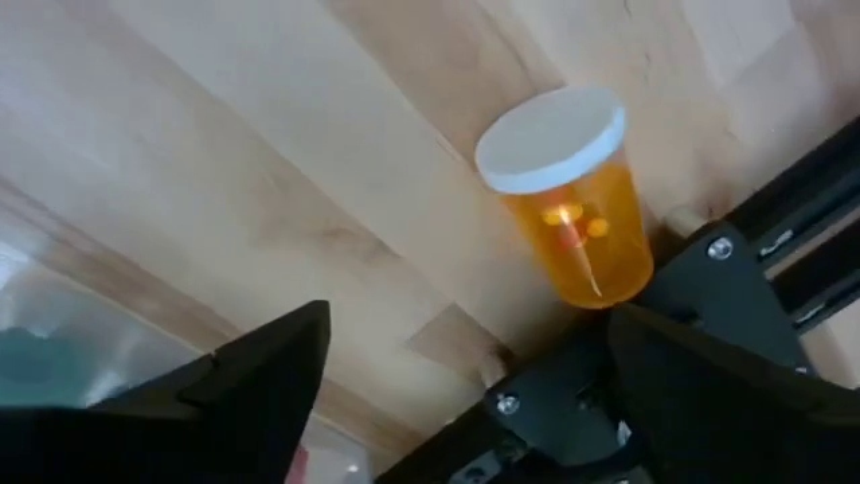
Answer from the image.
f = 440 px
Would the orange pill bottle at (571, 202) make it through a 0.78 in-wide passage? no
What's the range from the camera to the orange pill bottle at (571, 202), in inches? 5.0 in
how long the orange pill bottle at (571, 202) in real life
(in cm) 7.5 cm
